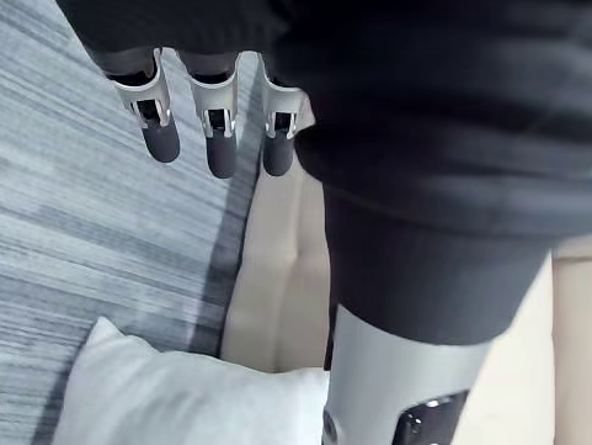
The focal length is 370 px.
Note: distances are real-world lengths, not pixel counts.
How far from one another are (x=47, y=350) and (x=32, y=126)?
0.299 meters

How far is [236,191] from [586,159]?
0.655 meters

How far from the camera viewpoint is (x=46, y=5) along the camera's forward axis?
21.24 inches

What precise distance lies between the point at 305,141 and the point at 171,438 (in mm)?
415

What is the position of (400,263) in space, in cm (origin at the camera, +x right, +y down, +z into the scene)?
(1.7, 0.6, 5.9)

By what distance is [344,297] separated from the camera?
0.234 feet

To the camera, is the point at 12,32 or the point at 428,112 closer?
the point at 428,112

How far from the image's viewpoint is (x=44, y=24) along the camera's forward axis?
21.00 inches

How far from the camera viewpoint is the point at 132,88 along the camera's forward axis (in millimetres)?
124

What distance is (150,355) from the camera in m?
0.491

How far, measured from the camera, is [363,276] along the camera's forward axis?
0.065 meters

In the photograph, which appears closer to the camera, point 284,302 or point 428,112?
point 428,112

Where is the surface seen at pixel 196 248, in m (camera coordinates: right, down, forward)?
(-0.168, 0.043, 0.625)

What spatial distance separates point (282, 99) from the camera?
0.459 feet

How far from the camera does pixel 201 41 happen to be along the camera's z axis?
80 millimetres

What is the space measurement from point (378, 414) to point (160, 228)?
57.2 cm

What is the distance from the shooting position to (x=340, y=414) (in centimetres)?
7.8

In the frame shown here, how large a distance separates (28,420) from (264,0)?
572 mm

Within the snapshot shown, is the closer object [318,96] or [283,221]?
[318,96]

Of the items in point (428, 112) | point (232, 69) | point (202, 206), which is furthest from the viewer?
point (202, 206)

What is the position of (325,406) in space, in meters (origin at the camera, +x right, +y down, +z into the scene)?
(0.007, 0.042, 0.086)

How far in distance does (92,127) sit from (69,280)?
0.225 metres

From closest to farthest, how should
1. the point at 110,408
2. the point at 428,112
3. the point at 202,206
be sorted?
1. the point at 428,112
2. the point at 110,408
3. the point at 202,206
